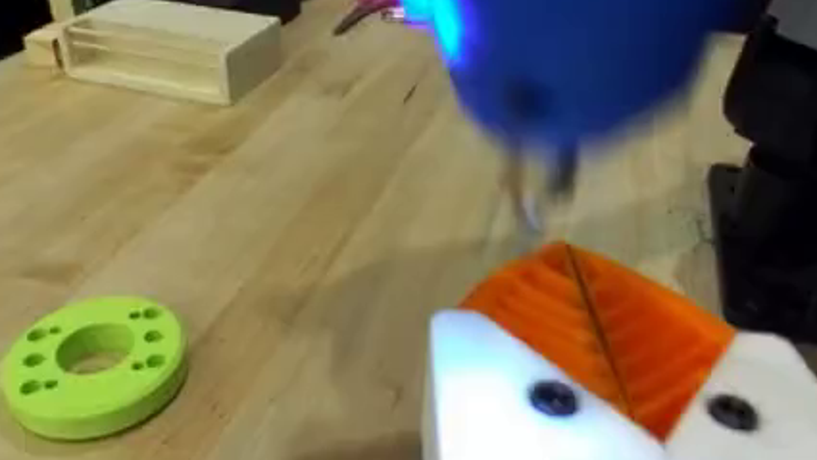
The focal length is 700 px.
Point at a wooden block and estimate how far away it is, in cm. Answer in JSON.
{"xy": [179, 51], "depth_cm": 65.1}
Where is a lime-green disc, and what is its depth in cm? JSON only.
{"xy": [93, 366], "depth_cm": 37.1}
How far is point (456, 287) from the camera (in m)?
0.443
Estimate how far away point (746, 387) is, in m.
0.115
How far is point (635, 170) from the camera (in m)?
0.579
